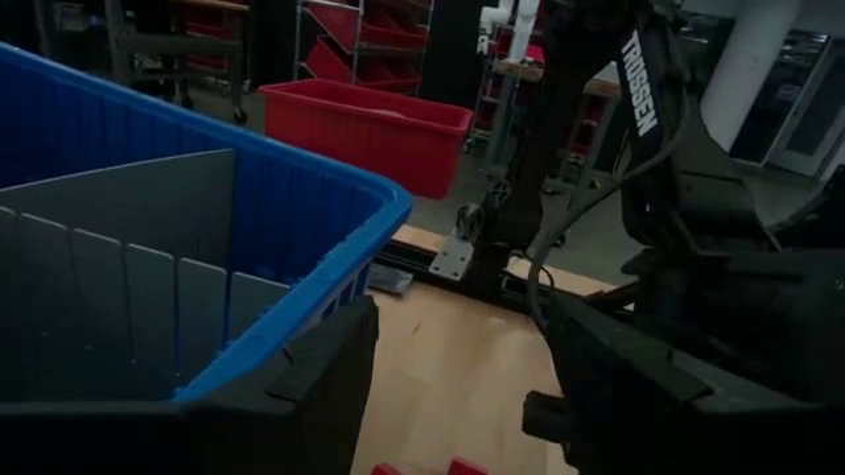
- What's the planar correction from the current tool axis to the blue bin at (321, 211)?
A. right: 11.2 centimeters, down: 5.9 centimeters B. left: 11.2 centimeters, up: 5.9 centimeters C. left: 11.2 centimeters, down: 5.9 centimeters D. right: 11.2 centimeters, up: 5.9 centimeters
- C
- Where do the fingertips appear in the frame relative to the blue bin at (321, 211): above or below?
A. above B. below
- B
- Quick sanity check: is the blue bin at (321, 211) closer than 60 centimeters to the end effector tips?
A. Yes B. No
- A
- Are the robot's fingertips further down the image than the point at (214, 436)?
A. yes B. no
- B
